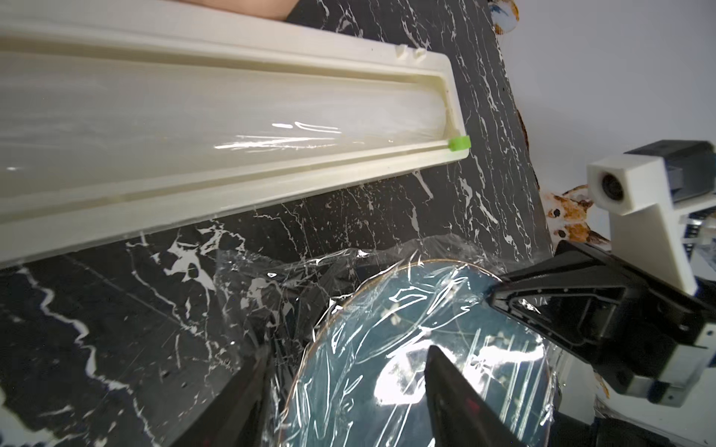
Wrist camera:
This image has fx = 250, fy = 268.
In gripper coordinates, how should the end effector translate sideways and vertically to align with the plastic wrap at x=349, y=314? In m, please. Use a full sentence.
The alignment correction needed for the plastic wrap at x=349, y=314 in the end effector's frame is 0.001 m to the left and 0.028 m down.
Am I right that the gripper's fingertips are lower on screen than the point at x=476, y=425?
No.
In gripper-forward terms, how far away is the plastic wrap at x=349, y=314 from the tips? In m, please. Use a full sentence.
For the fingertips to be even with the plastic wrap at x=349, y=314, the arm must advance 0.048 m.
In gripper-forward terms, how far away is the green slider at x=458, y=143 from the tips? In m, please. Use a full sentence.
For the fingertips to be even with the green slider at x=458, y=143, the arm must advance 0.156 m.
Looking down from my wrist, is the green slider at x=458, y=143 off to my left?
No.
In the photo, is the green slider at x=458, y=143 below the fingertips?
No.
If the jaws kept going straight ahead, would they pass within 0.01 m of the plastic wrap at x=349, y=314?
No.
